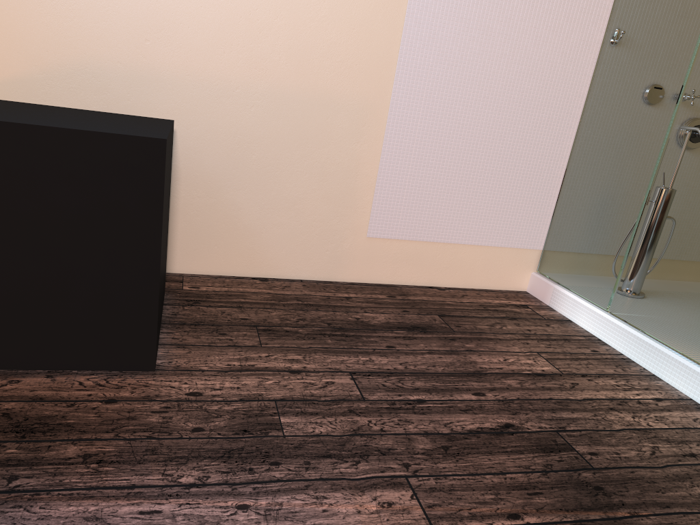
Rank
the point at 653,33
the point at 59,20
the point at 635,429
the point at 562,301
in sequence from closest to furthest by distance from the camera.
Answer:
1. the point at 635,429
2. the point at 59,20
3. the point at 653,33
4. the point at 562,301

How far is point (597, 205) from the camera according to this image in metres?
3.07

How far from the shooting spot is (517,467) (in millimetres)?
1784

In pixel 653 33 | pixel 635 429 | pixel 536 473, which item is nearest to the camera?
pixel 536 473

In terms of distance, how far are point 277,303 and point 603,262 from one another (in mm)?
1612

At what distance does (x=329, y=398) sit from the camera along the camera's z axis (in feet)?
6.63

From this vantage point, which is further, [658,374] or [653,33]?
[653,33]

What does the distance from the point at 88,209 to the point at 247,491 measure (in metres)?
0.94

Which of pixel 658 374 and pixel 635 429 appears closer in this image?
pixel 635 429

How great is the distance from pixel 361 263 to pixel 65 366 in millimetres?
1687

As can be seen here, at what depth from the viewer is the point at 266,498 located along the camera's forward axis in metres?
1.50

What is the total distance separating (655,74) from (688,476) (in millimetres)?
1827

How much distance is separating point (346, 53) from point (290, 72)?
284 millimetres

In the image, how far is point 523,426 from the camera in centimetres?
201

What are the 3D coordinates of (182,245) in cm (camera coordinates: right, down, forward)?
(-83, -20, 301)

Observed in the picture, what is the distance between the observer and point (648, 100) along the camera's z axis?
2.79 metres

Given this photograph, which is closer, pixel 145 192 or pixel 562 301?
pixel 145 192

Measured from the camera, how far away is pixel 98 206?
5.86 ft

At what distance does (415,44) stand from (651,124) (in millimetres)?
1158

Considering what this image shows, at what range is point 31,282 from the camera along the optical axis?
1825 millimetres

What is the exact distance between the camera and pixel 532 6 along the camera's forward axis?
9.86ft

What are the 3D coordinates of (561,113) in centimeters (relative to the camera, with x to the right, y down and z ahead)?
(113, -93, 323)

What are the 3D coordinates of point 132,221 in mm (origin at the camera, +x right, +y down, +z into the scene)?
(-657, -196, 1827)
